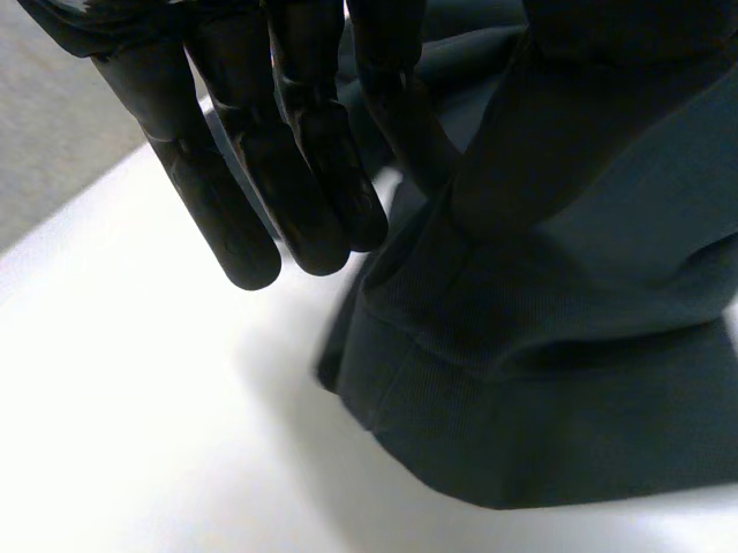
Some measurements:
the spot at (157, 191) → the spot at (74, 254) length (inches): 4
camera-to-spot at (74, 254) distance (inches): 17
the spot at (81, 287) camera depth (inches): 15
measured depth of the spot at (39, 300) (inches): 16
estimated 3D distance, the spot at (120, 240) to the spot at (81, 287) (inches): 2
the spot at (25, 239) camera range (inches): 21
